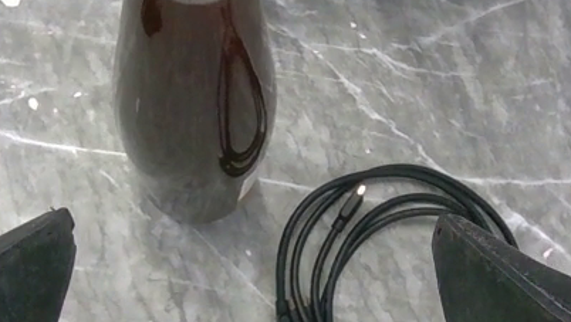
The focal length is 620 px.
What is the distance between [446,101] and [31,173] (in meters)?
0.29

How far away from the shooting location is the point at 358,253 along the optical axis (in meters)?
0.40

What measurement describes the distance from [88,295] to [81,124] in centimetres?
11.1

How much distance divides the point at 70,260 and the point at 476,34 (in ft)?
1.26

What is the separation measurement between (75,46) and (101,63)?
0.070ft

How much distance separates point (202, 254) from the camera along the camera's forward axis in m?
0.39

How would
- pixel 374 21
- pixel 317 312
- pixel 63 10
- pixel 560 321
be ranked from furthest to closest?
pixel 374 21 → pixel 63 10 → pixel 317 312 → pixel 560 321

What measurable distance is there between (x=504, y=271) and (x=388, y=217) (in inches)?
11.91

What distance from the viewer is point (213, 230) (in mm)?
396

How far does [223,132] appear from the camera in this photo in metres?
0.24

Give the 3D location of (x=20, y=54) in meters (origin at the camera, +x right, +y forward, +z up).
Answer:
(-0.179, 0.410, 0.072)

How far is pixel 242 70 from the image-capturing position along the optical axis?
8.52 inches

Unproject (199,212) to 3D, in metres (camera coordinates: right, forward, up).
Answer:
(-0.049, 0.353, -0.029)

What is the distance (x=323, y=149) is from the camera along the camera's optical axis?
0.42 metres

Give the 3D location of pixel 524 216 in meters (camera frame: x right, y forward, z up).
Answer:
(0.164, 0.425, -0.038)

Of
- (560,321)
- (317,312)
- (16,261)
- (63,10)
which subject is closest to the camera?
(560,321)

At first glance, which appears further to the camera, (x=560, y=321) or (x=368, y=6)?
(x=368, y=6)

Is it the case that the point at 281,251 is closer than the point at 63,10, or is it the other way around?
the point at 281,251

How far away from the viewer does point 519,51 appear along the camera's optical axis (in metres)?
0.46

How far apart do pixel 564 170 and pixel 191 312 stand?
0.905ft

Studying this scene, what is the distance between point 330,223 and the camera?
405 millimetres

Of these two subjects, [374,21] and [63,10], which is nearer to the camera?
[63,10]

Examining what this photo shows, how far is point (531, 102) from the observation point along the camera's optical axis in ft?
1.47
